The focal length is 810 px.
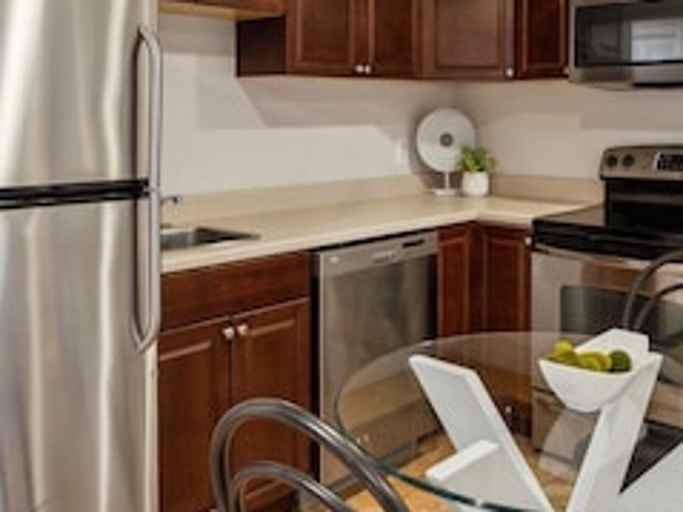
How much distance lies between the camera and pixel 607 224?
305 cm

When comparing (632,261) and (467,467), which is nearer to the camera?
(467,467)

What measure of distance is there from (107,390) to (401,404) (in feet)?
2.43

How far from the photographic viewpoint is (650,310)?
2560 mm

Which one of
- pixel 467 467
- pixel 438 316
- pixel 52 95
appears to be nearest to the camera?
pixel 467 467

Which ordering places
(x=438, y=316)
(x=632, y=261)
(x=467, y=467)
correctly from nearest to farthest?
(x=467, y=467) → (x=632, y=261) → (x=438, y=316)

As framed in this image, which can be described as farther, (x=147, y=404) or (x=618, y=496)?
(x=147, y=404)

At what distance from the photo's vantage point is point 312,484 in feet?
3.95

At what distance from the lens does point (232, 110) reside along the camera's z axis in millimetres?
3352

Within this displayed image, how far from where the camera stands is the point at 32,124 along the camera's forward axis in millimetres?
1873

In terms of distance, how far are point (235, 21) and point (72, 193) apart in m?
1.52

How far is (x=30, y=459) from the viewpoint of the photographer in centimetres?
201

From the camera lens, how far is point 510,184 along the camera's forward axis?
4.04 m

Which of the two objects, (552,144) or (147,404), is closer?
(147,404)

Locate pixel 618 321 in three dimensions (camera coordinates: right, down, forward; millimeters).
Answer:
(1017, 226, 2925)

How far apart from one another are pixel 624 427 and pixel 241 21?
7.33 feet

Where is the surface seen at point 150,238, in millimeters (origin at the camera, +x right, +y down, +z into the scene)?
(-479, -59, 2133)

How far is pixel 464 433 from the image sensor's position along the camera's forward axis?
1.82 m

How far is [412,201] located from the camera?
3.86 meters

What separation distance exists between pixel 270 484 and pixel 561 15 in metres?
2.20

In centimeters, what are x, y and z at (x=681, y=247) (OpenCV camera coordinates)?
(115, -4, 265)

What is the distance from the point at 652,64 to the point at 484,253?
1038 millimetres

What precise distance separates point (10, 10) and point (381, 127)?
2351 mm
